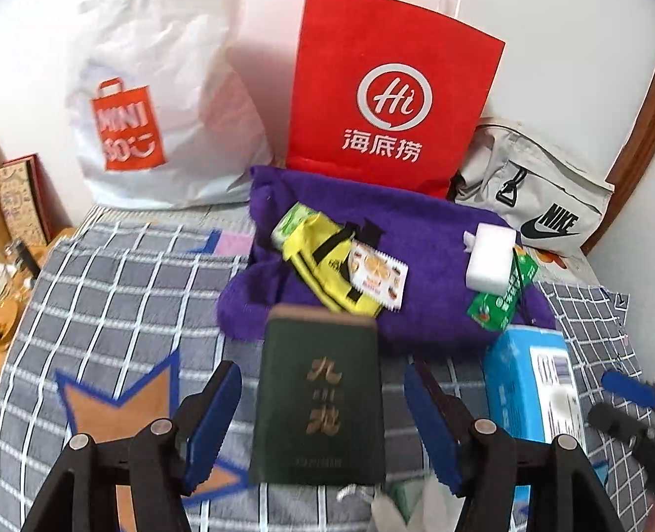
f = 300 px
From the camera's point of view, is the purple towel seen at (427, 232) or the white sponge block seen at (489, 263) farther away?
purple towel
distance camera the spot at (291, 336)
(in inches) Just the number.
7.6
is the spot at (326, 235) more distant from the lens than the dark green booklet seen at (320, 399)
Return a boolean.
True
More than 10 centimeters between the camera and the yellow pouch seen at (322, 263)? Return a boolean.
True
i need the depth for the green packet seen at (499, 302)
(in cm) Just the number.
31.2
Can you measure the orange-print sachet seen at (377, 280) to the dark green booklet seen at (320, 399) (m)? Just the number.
0.134
